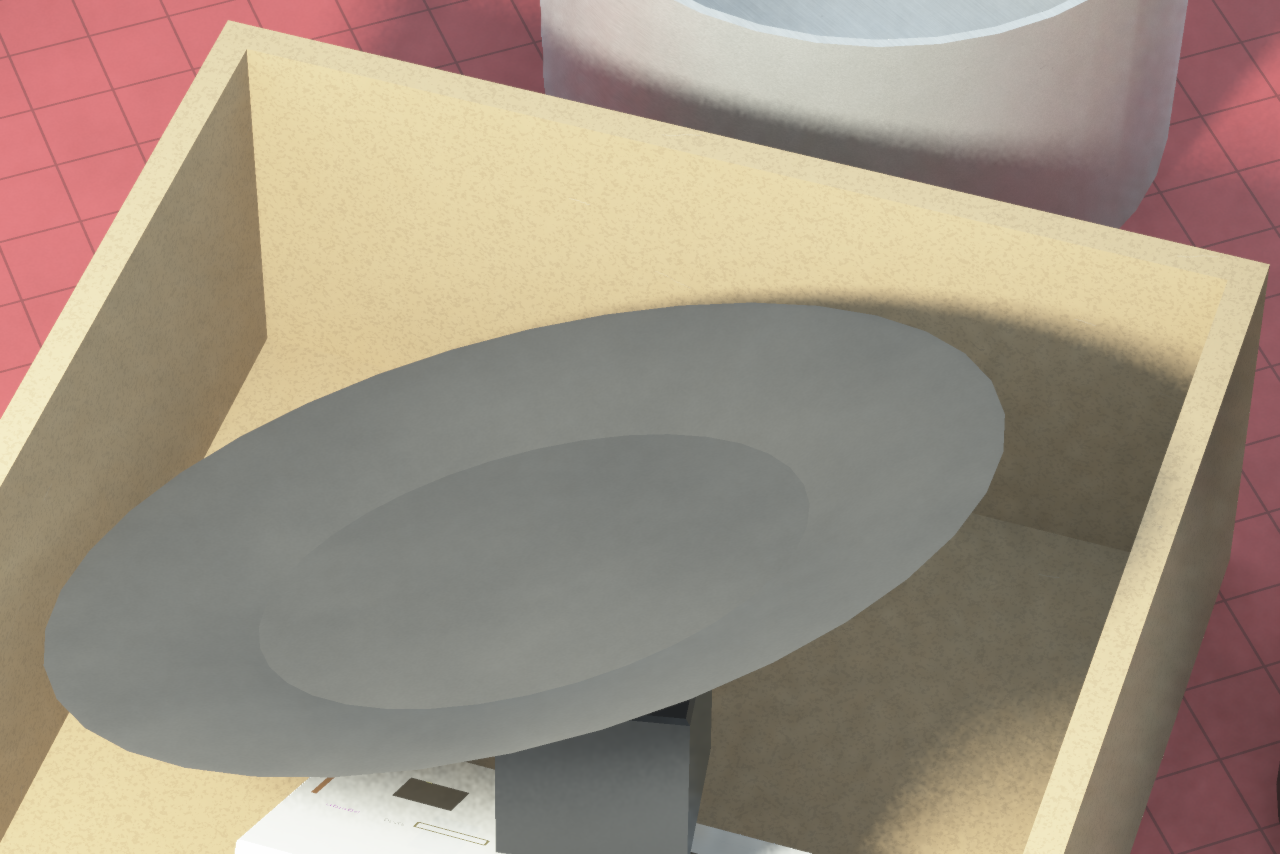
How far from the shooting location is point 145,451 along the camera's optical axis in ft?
4.67

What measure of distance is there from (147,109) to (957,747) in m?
0.35

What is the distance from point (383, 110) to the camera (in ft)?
4.68

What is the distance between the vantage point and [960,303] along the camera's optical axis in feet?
4.61

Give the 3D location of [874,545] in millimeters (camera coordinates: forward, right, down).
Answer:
(1237, 57, 29)

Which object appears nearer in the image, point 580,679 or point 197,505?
point 580,679

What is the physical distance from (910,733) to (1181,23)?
252mm

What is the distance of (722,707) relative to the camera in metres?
1.42

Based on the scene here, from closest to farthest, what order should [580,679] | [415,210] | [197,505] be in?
[580,679], [197,505], [415,210]

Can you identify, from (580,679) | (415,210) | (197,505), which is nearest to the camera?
(580,679)

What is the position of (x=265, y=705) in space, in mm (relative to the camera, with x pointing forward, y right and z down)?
(1248, -91, 68)

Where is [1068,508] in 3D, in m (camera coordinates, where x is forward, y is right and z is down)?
(1.451, 0.122, 0.023)

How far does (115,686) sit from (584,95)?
12.62 inches

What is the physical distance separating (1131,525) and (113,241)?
301 millimetres

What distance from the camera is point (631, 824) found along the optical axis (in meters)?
1.27

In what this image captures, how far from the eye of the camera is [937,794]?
139.6 cm

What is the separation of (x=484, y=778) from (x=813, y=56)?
24.1 cm

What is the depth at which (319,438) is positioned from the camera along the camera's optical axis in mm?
1377

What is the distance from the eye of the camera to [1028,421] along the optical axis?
143.1cm

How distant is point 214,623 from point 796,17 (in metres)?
0.39

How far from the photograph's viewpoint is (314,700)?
4.107 feet

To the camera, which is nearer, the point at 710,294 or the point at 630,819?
the point at 630,819

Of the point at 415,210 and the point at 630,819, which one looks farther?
the point at 415,210
